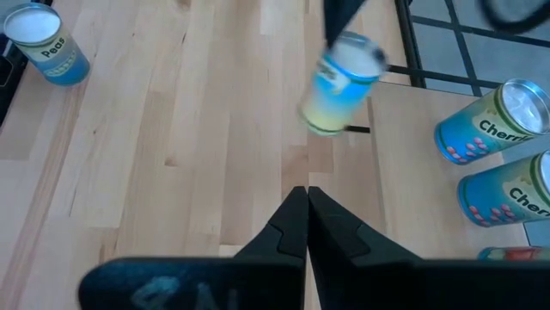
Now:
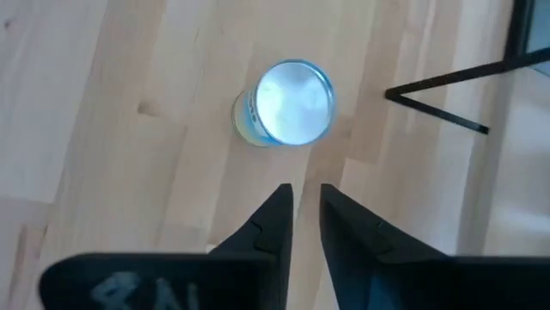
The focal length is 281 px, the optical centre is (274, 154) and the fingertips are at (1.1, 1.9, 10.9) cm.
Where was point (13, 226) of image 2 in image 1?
[96, 244]
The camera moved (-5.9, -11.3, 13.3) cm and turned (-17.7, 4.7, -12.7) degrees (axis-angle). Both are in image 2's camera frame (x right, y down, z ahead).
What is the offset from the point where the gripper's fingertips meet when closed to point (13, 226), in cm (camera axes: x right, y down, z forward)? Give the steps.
Match in image 1: (96, 244)
Lens distortion: small
Corrected for the turn = (96, 244) rotated by (17.7, -4.7, 12.7) degrees = (61, 113)
Shift in y = 113 - 226 = -113 px
Pixels from centre = 113 - 154 = -41 px
Depth = (focal length * move down - pixels from centre * move ahead) / shift = (281 * (-11.3) - (-41) * 13.3) / (-113) = (-3175.3 - (-545.3)) / (-113) = -2630 / (-113) = 23.3 cm
Right of the camera ~ -21.9 cm
Down from the camera ~ 6.0 cm
Offset = (right, down, depth) - fingertips = (-21.9, 6.0, 23.3) - (1.1, 1.9, 10.9) = (-23.0, 4.1, 12.4) cm
Would the fingertips close on that exact spot? no
